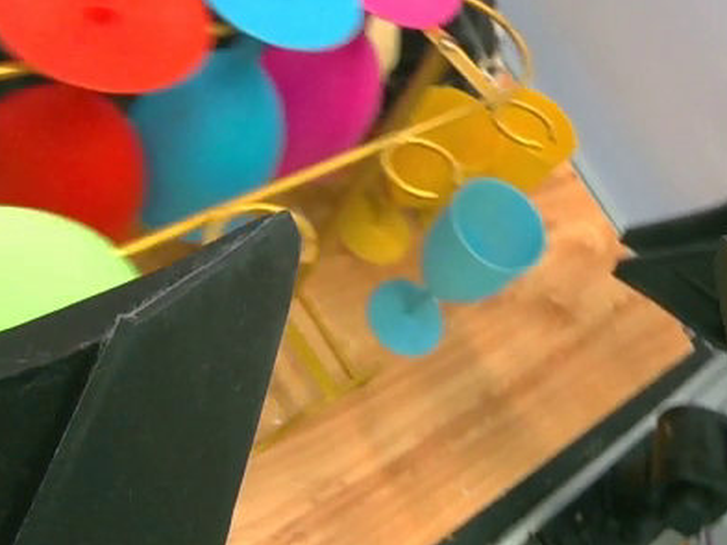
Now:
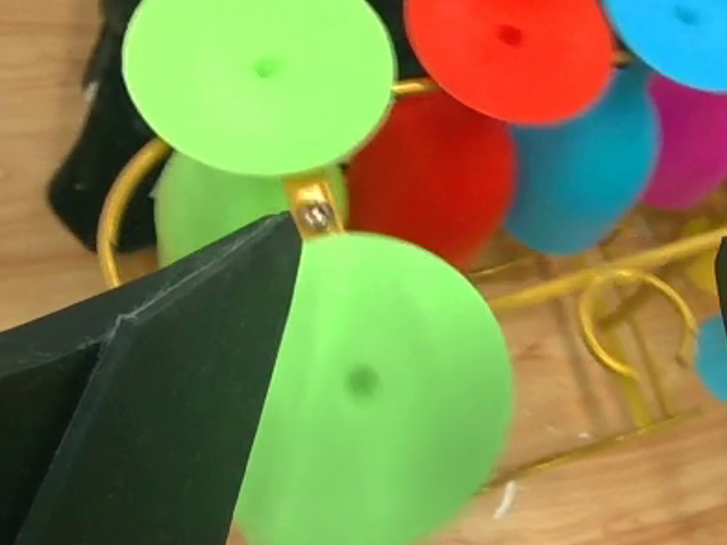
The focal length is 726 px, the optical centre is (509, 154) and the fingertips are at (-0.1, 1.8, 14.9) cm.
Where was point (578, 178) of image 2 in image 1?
[207, 152]
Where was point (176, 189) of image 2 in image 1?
out of view
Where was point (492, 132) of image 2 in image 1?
[103, 118]
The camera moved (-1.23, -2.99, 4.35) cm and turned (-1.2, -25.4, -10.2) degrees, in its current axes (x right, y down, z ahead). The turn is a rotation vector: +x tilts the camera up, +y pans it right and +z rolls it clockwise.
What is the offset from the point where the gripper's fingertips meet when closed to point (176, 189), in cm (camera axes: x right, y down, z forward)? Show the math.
Same point in image 1: out of view, so can't triangulate
Depth ≈ 27.9 cm
Right of the camera = (x - centre x) · depth / focal length = (176 - 509) · 27.9 / 726 = -12.8 cm
Down from the camera = (y - centre y) · depth / focal length = (189 - 154) · 27.9 / 726 = 1.3 cm
From the fingertips = (right, down, depth) - fingertips = (-12.8, 1.3, 27.9) - (-0.1, 1.8, 14.9) = (-12.7, -0.5, 13.0) cm
If I closed now, would that point be between the fingertips? no
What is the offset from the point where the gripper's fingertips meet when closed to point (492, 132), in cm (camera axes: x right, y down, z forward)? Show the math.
Same point in image 1: (103, 118)
Lens distortion: small
With the camera's turn undone = (103, 118) rotated by (1.2, 25.4, 10.2) degrees = (471, 72)
Shift in y = 72 - 132 = -60 px
Pixels from centre = 72 - 154 = -82 px
Depth = (focal length · move down - pixels from centre · move ahead) / shift = (726 · (-2.99) - (-82) · 4.35) / (-60) = (-2170.74 - (-356.7)) / (-60) = -1814.04 / (-60) = 30.2 cm
Right of the camera = (x - centre x) · depth / focal length = (492 - 509) · 30.2 / 726 = -0.7 cm
Down from the camera = (y - centre y) · depth / focal length = (132 - 154) · 30.2 / 726 = -0.9 cm
From the fingertips = (right, down, depth) - fingertips = (-0.7, -0.9, 30.2) - (-0.1, 1.8, 14.9) = (-0.6, -2.7, 15.3) cm
If I closed now, would that point be between the fingertips? no
